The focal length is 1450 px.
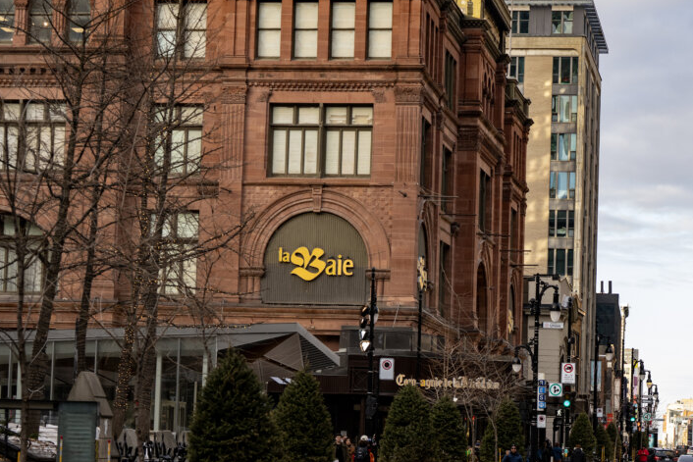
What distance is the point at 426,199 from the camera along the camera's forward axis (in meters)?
63.2

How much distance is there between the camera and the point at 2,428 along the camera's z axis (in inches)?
1500

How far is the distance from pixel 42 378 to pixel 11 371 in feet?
30.2

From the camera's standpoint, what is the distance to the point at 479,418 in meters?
77.4

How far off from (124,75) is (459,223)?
4228cm

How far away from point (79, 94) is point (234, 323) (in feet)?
108

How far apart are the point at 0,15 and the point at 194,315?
21.8 meters

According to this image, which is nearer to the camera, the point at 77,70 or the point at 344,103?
the point at 77,70

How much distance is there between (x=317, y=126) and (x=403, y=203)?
5065 mm

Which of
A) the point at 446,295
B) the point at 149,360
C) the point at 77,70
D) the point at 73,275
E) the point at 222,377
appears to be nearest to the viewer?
the point at 222,377

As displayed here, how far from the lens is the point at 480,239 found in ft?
243

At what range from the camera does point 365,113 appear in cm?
6197

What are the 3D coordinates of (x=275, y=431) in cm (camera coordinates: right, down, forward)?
(-110, 309, 2249)

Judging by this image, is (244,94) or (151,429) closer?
(151,429)

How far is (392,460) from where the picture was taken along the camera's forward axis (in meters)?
33.6

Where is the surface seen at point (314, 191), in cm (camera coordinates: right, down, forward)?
(-134, -166, 6144)

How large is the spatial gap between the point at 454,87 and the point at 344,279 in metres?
14.3

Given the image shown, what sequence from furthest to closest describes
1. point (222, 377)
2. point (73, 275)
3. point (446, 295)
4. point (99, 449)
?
point (446, 295) > point (73, 275) > point (99, 449) > point (222, 377)

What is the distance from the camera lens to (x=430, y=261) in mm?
65090

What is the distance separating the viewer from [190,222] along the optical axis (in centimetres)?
5116

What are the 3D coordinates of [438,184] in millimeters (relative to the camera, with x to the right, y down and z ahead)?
(4157, -2090, 65717)

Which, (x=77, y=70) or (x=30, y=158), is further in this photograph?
(x=30, y=158)

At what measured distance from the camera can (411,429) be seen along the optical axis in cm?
3370
